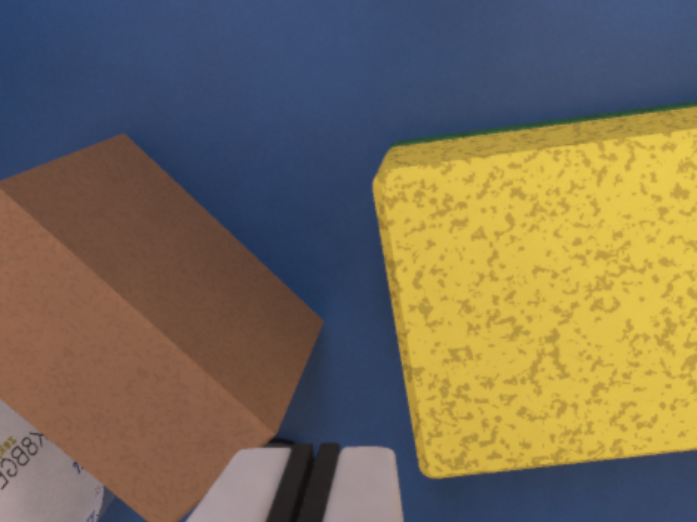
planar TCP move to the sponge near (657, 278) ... Right by 5.4 centimetres, up by 1.0 centimetres
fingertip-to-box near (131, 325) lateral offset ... Left by 3.5 centimetres
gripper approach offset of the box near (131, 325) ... 3.0 centimetres
